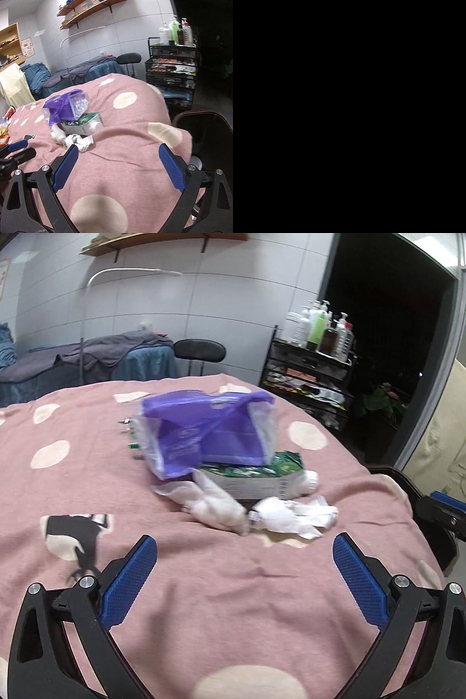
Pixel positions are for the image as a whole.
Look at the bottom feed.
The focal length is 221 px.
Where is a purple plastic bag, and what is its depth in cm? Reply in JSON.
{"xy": [205, 426], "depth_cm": 20.9}
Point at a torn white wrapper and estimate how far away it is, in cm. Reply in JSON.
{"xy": [301, 516], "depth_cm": 20.5}
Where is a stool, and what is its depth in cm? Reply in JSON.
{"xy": [200, 349], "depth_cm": 110.8}
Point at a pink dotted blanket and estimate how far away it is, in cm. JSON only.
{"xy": [208, 584], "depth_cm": 13.3}
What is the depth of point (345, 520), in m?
0.206
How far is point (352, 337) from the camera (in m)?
0.705
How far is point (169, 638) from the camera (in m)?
0.098
